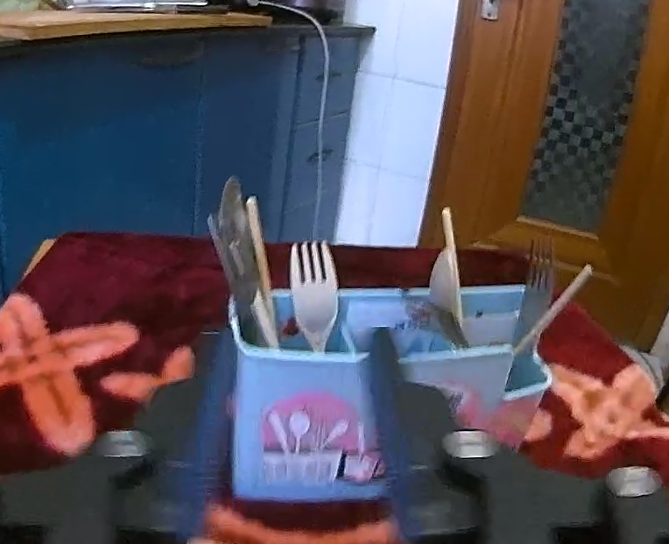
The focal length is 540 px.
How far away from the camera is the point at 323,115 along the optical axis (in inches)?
58.74

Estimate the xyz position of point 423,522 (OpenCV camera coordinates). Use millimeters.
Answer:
(13, 36, 71)

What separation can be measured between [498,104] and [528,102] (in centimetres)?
8.6

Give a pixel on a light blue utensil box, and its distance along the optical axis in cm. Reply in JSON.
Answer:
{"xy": [317, 420], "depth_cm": 27.4}

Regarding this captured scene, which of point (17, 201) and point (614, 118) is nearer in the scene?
point (17, 201)

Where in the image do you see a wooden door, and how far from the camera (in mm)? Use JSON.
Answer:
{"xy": [606, 22], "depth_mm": 1218}

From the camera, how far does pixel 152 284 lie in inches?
18.81

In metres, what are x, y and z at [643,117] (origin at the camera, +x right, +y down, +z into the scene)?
(0.869, -0.399, 1.289)

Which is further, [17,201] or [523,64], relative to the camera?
[523,64]

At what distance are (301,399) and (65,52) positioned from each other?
0.649 m

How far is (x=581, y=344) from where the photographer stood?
482mm

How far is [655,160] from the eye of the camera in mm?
1322

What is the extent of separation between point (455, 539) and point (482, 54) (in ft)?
4.868

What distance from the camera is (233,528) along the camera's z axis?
27.5cm

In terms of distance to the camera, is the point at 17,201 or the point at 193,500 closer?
the point at 193,500

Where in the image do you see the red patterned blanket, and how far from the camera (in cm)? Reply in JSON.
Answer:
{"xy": [107, 302], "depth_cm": 43.8}

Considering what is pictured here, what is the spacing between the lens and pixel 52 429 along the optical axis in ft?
1.015

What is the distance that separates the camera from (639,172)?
135.3 cm

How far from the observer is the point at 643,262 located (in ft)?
4.753

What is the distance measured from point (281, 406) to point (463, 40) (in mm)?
1382
